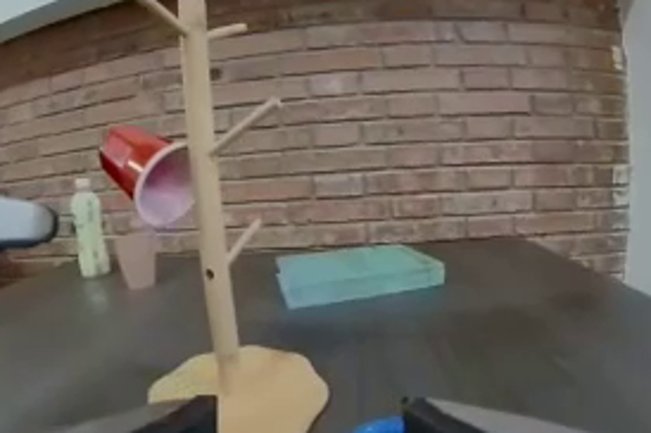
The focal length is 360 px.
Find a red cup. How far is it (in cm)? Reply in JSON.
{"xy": [148, 165], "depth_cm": 25.2}
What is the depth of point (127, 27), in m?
0.828
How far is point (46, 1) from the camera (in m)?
0.703
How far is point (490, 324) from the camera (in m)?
0.397
